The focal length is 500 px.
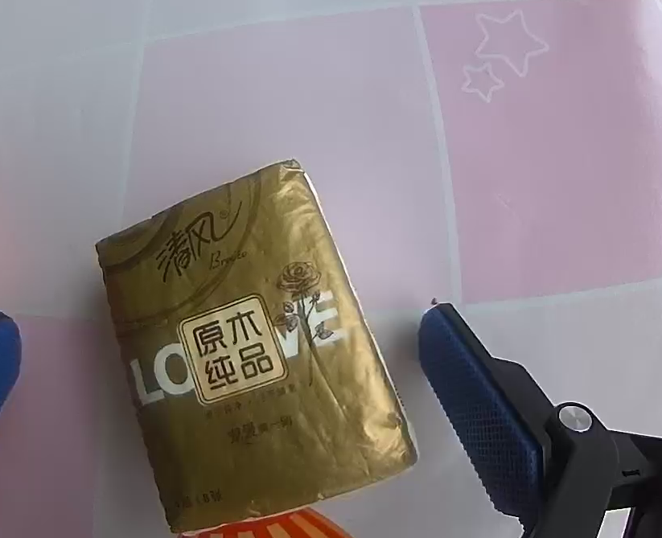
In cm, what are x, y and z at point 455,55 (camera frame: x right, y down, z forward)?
(4.4, -6.7, 14.9)

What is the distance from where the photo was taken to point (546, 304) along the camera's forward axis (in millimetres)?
129

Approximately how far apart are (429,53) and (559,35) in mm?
50

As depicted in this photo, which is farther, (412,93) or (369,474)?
(412,93)

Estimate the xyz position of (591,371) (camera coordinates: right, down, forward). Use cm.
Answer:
(7.4, 3.1, 12.4)

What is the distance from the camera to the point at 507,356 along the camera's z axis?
0.128 m

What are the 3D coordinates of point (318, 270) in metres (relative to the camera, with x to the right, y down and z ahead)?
(-0.003, 0.000, 0.108)

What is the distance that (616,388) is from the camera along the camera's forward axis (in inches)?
4.79

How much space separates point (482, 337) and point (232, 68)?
0.117 m

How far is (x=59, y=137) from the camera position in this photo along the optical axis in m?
0.157

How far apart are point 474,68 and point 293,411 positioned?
11.7cm

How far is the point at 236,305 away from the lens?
0.106 m

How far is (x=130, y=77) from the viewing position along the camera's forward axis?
0.160 m

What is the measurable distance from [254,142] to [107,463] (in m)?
0.109

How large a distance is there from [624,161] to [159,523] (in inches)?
6.88

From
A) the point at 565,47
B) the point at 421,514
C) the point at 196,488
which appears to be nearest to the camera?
the point at 196,488

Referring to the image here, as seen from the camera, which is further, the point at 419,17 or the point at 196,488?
the point at 419,17

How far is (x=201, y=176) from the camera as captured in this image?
14.8cm

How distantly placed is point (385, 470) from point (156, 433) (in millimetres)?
50

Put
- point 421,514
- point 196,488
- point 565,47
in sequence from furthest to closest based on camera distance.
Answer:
point 565,47, point 421,514, point 196,488

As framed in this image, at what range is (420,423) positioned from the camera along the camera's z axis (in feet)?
0.415

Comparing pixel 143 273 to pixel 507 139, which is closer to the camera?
pixel 143 273

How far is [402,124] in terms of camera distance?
0.145 m
